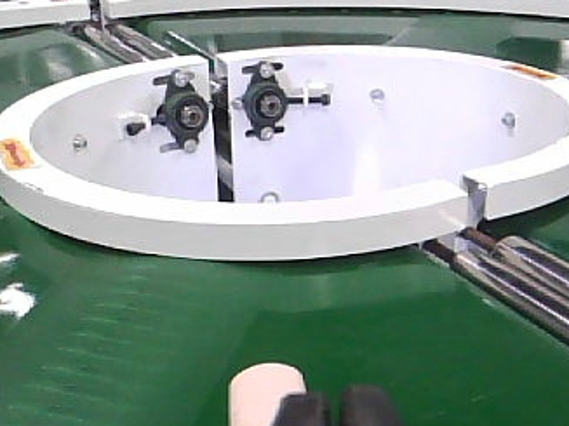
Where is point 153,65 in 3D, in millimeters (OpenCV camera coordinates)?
(-165, -188, 1107)

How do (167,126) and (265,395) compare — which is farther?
(167,126)

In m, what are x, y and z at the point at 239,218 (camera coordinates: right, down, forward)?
(-0.034, 0.004, 0.661)

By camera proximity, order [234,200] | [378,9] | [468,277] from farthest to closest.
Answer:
1. [378,9]
2. [234,200]
3. [468,277]

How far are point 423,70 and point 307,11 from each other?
613 mm

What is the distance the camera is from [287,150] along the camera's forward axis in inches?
47.39

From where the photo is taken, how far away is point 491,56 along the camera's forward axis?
1.331 m

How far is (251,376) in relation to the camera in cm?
43.1

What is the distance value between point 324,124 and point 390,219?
541mm

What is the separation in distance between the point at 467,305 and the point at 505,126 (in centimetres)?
51.4

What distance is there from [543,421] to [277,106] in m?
0.751

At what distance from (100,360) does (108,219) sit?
0.160 metres

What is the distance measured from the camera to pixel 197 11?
166.6cm

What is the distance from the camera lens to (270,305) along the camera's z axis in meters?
0.610

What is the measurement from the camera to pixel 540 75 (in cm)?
103.3

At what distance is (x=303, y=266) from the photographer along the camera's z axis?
0.662m

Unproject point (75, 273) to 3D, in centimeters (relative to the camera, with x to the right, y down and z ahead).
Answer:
(-15.8, 4.6, 66.0)

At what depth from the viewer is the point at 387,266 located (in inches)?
26.04

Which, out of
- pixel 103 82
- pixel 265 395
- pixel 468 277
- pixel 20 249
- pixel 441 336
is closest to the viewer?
pixel 265 395

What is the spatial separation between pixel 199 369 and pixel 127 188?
1.788 ft

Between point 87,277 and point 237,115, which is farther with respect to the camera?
point 237,115

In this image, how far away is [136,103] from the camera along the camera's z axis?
42.34 inches

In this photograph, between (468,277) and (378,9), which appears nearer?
(468,277)
